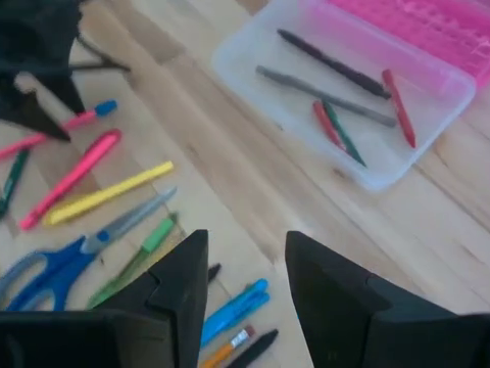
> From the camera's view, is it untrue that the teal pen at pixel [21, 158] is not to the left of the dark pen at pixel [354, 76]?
yes
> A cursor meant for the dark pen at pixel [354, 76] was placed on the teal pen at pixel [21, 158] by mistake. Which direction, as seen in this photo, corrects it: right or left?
right
